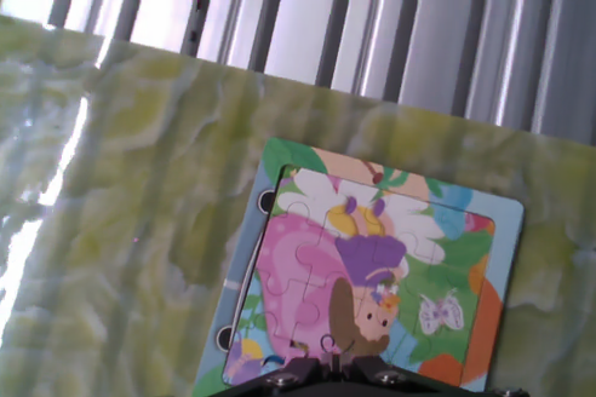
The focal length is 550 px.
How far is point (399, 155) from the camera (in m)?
0.313
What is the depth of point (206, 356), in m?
0.293
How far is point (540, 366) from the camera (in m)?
0.299
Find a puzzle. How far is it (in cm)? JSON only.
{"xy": [368, 274], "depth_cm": 29.9}
